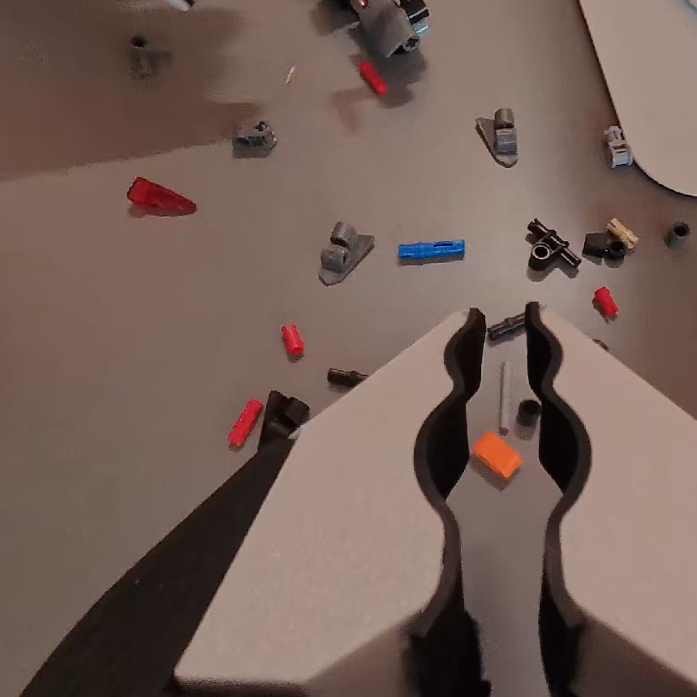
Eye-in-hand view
What's the distance from my viewpoint to the blue pin at (431, 249) in cm? Answer in a sentence. The range from the camera to the blue pin at (431, 249) is 23.5 cm.
The spot at (682, 471) and the thin grey axle at (503, 397): which one is nearer to the camera? Answer in a sentence. In the depth comparison of the spot at (682, 471) and the thin grey axle at (503, 397), the closer one is the spot at (682, 471).
Report the depth value at the red wedge at (158, 197). [cm] Answer in a sentence. The distance from the camera to the red wedge at (158, 197) is 26.4 cm.
Compute the depth of the spot at (473, 57) in camera coordinates. [cm] Answer in a sentence. The camera is separated from the spot at (473, 57) by 27.4 cm.
Check whether the distance from the camera to the spot at (121, 153) exceeds 14 cm. yes
